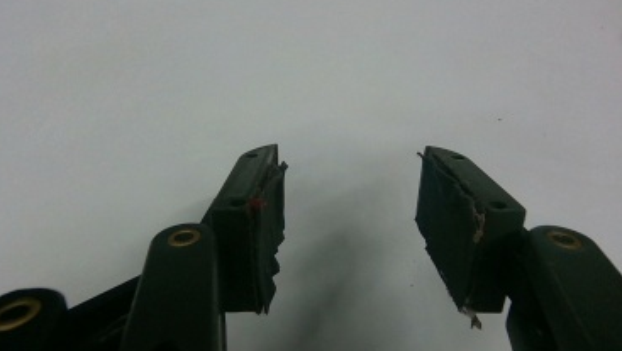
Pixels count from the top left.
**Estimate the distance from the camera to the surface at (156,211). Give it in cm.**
Estimated at 13.1 centimetres.

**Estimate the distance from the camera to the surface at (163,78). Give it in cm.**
Estimated at 16.4 centimetres.

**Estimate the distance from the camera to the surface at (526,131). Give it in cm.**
Estimated at 14.8 centimetres.

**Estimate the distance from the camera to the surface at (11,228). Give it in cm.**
Estimated at 12.8 centimetres.

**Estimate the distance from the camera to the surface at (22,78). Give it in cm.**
Estimated at 16.6 centimetres.

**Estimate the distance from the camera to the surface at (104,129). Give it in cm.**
Estimated at 15.0 centimetres.

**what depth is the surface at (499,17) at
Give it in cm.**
Approximately 18.5 centimetres.

